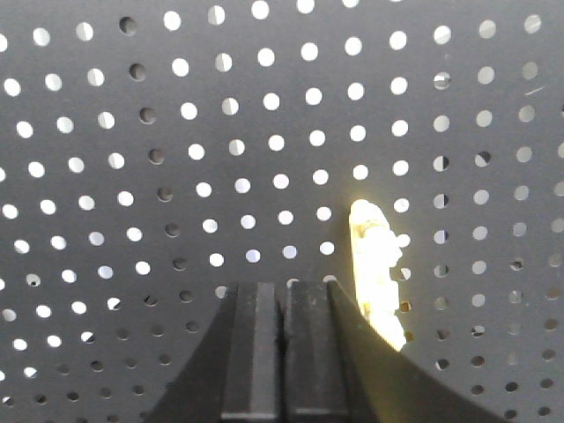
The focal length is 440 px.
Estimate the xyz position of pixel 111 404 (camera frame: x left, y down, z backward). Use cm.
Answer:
(7.7, 9.3, -19.9)

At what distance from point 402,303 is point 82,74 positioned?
0.157 m

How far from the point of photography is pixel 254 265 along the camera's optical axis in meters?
0.186

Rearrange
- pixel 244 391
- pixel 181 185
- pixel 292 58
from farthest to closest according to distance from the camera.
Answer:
1. pixel 181 185
2. pixel 292 58
3. pixel 244 391

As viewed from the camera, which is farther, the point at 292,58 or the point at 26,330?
the point at 26,330

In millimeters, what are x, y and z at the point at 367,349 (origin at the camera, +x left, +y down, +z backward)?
(-15, 27, -79)

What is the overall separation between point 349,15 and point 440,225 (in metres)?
0.090

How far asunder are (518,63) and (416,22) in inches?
1.60

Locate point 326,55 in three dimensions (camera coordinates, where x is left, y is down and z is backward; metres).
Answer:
(-0.016, -0.052, -0.160)

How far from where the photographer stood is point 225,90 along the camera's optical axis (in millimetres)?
165

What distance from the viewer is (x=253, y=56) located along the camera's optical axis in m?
0.160

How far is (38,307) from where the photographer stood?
193 mm

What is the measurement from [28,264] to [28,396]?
0.218 feet

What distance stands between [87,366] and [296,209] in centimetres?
12.0

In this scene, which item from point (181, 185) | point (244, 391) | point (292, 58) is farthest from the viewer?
point (181, 185)

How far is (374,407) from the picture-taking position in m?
0.062

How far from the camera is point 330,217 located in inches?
7.27

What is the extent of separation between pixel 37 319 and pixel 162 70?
0.123 meters

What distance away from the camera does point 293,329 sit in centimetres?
9.1

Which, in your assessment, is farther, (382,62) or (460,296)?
(460,296)

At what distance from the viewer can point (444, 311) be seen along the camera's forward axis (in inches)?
7.49

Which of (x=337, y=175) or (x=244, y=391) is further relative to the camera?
(x=337, y=175)

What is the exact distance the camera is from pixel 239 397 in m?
0.071
